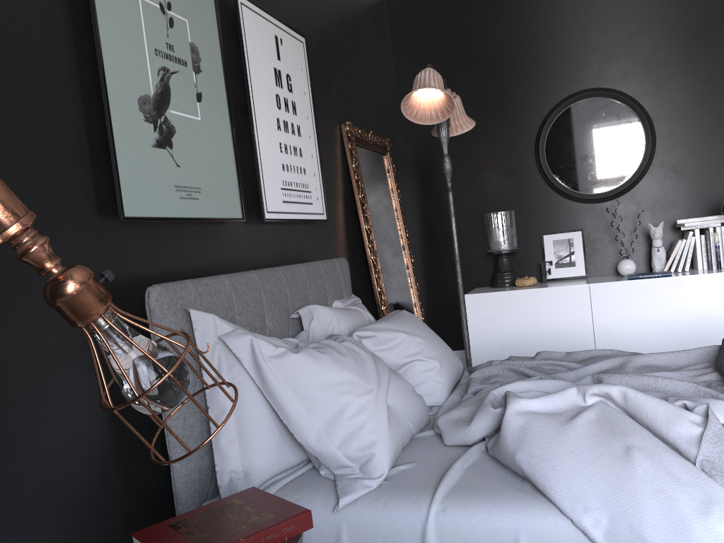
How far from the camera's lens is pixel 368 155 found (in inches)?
179

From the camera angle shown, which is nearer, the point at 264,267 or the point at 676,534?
the point at 676,534

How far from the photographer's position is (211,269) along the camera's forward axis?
2.60 meters

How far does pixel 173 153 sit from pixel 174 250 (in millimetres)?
362

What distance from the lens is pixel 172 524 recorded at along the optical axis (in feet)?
5.07

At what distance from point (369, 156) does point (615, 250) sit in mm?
2198

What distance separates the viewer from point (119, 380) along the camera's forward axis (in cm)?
97

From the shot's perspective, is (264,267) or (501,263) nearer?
(264,267)

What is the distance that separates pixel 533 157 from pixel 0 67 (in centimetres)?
434

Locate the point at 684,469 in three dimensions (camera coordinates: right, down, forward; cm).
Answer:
(84, 49, 164)

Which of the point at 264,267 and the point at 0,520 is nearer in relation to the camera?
the point at 0,520

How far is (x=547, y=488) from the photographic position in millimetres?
1732

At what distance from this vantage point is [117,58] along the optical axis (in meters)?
2.10

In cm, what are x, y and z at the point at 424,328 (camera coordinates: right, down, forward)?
(30, 22, 304)

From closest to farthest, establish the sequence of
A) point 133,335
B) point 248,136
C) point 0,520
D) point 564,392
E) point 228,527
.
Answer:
point 133,335 < point 228,527 < point 0,520 < point 564,392 < point 248,136

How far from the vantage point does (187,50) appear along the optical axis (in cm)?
250

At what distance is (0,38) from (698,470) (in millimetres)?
2202

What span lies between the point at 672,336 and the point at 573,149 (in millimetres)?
1699

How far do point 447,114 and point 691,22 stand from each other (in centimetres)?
249

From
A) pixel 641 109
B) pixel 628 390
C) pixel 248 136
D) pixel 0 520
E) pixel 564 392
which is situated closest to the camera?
pixel 0 520

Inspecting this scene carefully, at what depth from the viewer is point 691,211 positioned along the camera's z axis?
4.93 meters

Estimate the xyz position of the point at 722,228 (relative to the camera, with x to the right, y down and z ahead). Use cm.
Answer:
(262, -41, 456)

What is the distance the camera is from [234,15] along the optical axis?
2.98 metres
